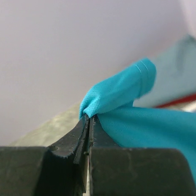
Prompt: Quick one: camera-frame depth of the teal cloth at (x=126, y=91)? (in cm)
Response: 13.4 cm

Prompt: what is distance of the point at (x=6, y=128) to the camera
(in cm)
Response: 89.2 cm

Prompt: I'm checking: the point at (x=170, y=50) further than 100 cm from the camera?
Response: no

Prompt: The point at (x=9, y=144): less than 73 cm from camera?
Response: no

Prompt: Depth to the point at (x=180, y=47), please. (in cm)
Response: 52.9 cm

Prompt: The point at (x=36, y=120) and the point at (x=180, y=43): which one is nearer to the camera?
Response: the point at (x=180, y=43)

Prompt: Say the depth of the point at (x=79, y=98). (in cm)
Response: 81.0 cm

